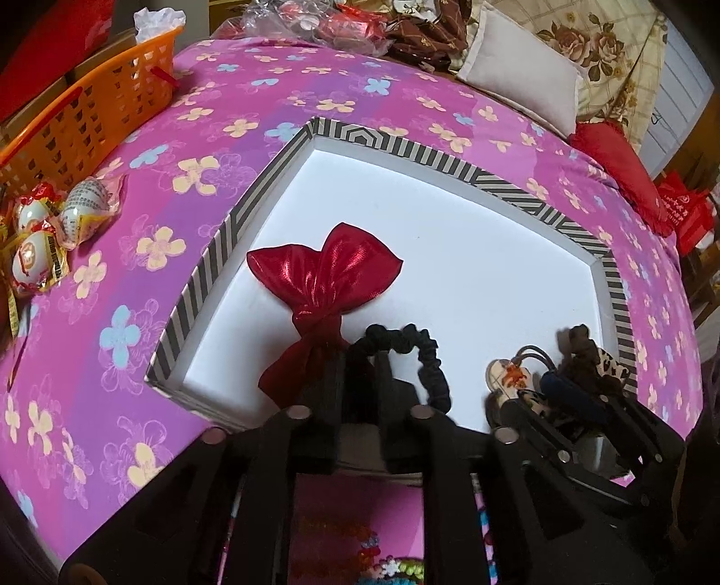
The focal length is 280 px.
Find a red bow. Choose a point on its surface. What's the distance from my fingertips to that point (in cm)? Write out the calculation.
Where the fingertips would meet: at (355, 367), depth ≈ 13.1 cm
Red bow: at (326, 283), depth ≈ 14.6 cm
Forward = object depth - fingertip depth = 14.6 - 13.1 = 1.5 cm
Right of the fingertips ≈ -1.5 cm
Down from the fingertips ≈ -4.1 cm
Total distance = sqrt(forward^2 + right^2 + down^2) = sqrt(1.5^2 + (-1.5)^2 + (-4.1)^2) = 4.6 cm
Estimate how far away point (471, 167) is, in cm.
20.1
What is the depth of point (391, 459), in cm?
6.2
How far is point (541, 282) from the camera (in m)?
0.204
